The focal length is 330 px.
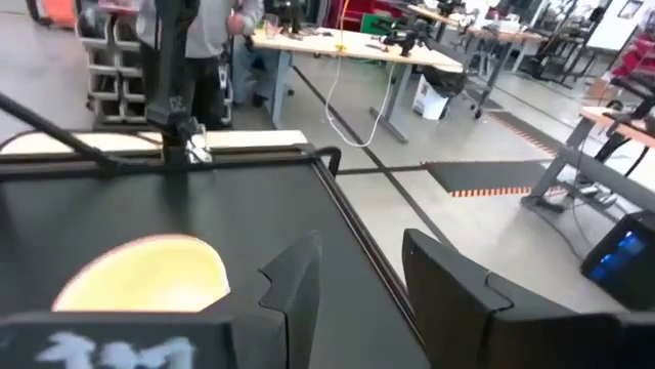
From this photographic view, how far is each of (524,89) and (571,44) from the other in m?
1.080

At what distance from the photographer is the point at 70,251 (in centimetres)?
56.7

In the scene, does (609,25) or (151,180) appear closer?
(151,180)

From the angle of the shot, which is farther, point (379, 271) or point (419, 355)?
point (379, 271)

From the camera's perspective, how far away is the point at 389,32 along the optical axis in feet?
8.015

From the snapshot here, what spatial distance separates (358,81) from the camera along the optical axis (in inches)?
164.44

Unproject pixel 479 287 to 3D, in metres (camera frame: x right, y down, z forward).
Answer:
(0.030, 0.021, 0.066)

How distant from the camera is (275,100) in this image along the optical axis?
2698 millimetres

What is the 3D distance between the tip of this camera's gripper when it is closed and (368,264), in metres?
0.593

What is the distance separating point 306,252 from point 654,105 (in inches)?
117.67

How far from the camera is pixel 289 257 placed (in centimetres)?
8.1

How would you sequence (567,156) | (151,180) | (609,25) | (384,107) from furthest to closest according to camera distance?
1. (609,25)
2. (384,107)
3. (567,156)
4. (151,180)

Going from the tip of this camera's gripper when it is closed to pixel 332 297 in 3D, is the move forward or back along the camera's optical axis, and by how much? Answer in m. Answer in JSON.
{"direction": "forward", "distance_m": 0.489}

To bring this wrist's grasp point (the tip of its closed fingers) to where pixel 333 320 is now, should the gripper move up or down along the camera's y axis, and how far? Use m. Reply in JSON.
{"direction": "down", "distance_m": 0.214}

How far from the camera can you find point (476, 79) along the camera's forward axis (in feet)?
12.872

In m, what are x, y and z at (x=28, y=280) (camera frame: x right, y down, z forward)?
(-0.473, 0.151, 0.513)

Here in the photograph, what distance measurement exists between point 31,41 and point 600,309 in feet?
16.415

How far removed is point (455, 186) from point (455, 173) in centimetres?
20.7

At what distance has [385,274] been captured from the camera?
2.138 ft

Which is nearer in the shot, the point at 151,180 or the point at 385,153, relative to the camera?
the point at 151,180

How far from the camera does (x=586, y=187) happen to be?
99.03 inches

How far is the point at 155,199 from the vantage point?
2.324ft

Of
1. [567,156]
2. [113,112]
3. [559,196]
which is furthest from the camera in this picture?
[559,196]

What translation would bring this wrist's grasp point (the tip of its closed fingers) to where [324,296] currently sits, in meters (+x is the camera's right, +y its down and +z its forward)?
(-0.018, 0.185, 0.488)

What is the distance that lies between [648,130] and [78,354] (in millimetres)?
2817

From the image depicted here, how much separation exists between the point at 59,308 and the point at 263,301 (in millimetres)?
343

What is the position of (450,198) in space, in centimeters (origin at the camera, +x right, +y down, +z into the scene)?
(90.7, 10.3, 245.0)
